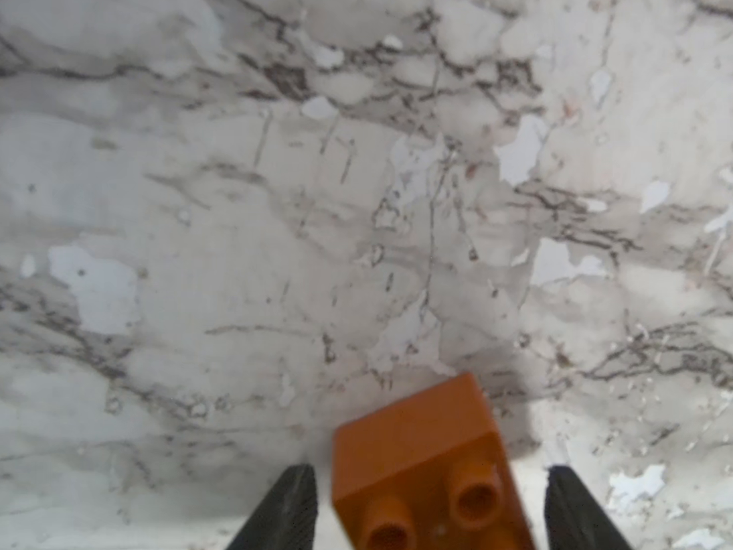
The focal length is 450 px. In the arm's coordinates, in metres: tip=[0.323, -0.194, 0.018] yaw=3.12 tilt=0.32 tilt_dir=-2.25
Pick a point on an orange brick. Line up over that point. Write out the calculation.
Orange brick: at (431, 507)
Going straight down, the gripper lands at: (423, 484)
Gap right in the image: about -0.001 m
Gap up in the image: about 0.007 m, ignoring height (the point only appears below the landing spot because of the viewpoint)
Image right, in the arm's axes = (cos(yaw), sin(yaw)) = (cos(3.12), sin(3.12)) = (-1.000, 0.022)
Image up, in the arm's axes = (-sin(yaw), cos(yaw)) = (-0.022, -1.000)
Move = gap right * image right + gap up * image up = -0.001 * (-1.000, 0.022) + 0.007 * (-0.022, -1.000) = (0.001, -0.007) m
Goal = tip + move = (0.323, -0.194) + (0.001, -0.007) = (0.324, -0.201) m
Distance to move = sqrt(0.001^2 + (-0.007)^2) = 0.007 m
Lined up to begin with (within 0.02 m)? 0.007 < 0.02, so yes
